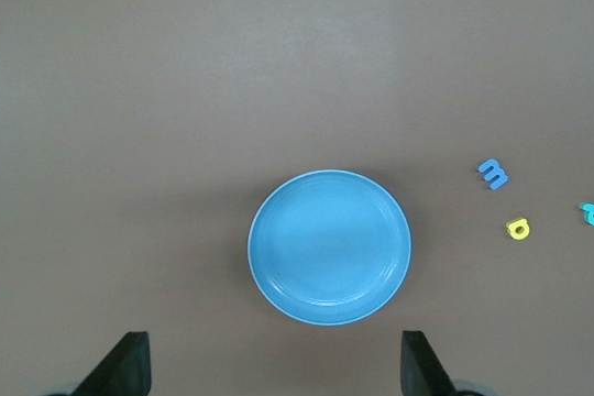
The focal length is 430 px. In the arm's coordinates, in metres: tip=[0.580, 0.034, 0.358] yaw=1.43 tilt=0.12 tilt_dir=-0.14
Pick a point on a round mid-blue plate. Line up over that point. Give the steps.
Round mid-blue plate: pixel (330, 234)
Spot straight below the gripper: (294, 170)
Error right in the image ≈ 0.042 m
Error up in the image ≈ -0.081 m
Image right, in the arm's axes = (cos(yaw), sin(yaw)) = (cos(1.43), sin(1.43)) = (0.140, 0.990)
Image up, in the arm's axes = (-sin(yaw), cos(yaw)) = (-0.990, 0.140)
Move = error right * image right + error up * image up = 0.042 * (0.140, 0.990) + (-0.081) * (-0.990, 0.140) = (0.086, 0.030) m
New position = tip + move = (0.580, 0.034) + (0.086, 0.030) = (0.666, 0.064) m
Distance to move = sqrt(0.086^2 + 0.030^2) = 0.091 m
Lined up before the move (within 0.02 m)? 0.091 >= 0.02, so no
